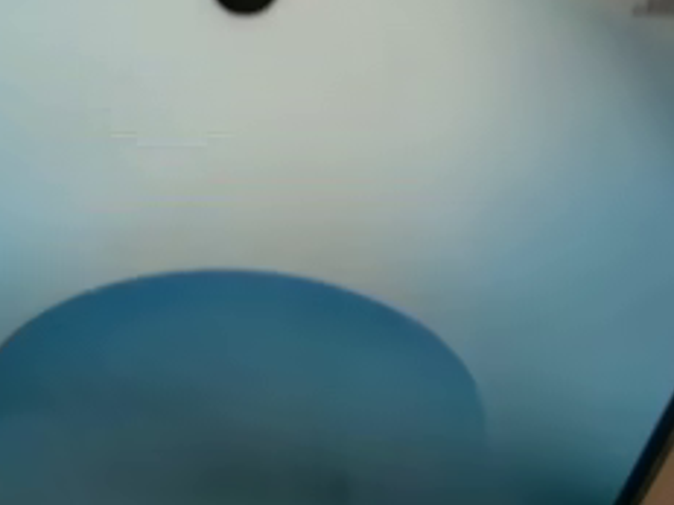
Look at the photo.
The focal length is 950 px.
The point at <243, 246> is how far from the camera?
Estimated at 2.5in.
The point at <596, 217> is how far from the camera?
Estimated at 2.6in.
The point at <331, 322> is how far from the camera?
Estimated at 2.7in.
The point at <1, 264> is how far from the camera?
Estimated at 2.5in.
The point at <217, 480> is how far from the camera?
Estimated at 3.1in.
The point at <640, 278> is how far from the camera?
Estimated at 2.7in.
